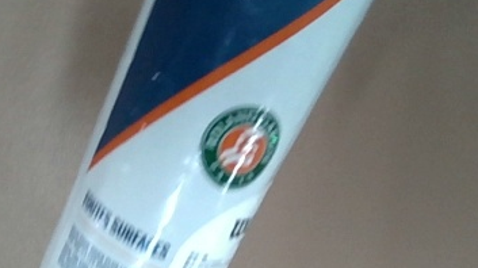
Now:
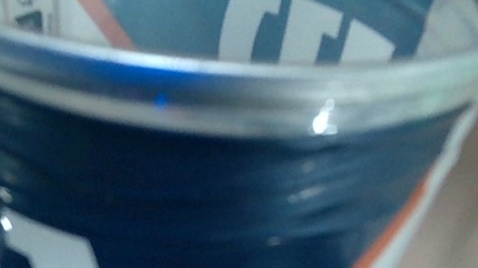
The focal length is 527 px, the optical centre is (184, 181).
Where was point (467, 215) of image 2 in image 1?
[381, 19]
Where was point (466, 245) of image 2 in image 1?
[377, 46]
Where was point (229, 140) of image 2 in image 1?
out of view
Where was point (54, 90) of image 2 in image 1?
out of view
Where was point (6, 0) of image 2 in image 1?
out of view
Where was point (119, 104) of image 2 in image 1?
out of view
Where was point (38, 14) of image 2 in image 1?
out of view
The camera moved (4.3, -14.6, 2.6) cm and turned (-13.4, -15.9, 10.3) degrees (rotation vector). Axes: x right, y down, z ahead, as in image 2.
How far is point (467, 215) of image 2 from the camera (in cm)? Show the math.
Same point in image 1: (381, 19)
Lens distortion: small
Without the rotation = (381, 19) rotated by (13.4, 15.9, -10.3) degrees = (556, -233)
Parallax in y = -233 − 215 = -448 px
Pixels from centre = -233 − 181 = -414 px
Depth = (focal length × move down − pixels from centre × move ahead) ÷ parallax = (527 × (-14.6) − (-414) × 2.6) ÷ (-448) = (-7694.2 − (-1076.4)) ÷ (-448) = -6617.8 ÷ (-448) = 14.8 cm
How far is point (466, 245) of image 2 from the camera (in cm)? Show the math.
Same point in image 1: (377, 46)
Lens distortion: small
Without the rotation = (377, 46) rotated by (13.4, 15.9, -10.3) degrees = (552, -192)
Parallax in y = -192 − 245 = -437 px
Pixels from centre = -192 − 181 = -373 px
Depth = (focal length × move down − pixels from centre × move ahead) ÷ parallax = (527 × (-14.6) − (-373) × 2.6) ÷ (-437) = (-7694.2 − (-969.8)) ÷ (-437) = -6724.4 ÷ (-437) = 15.4 cm
